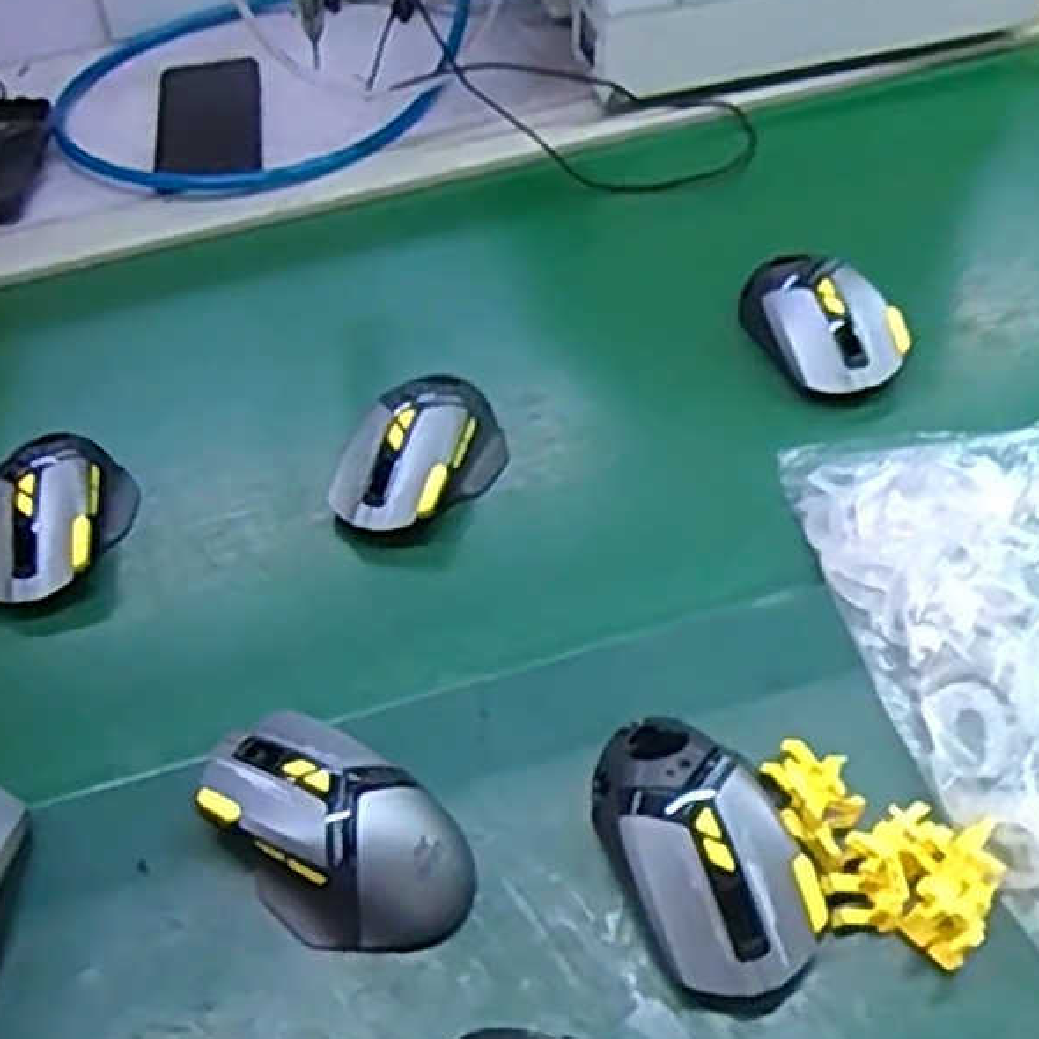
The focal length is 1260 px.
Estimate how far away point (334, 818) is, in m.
0.49
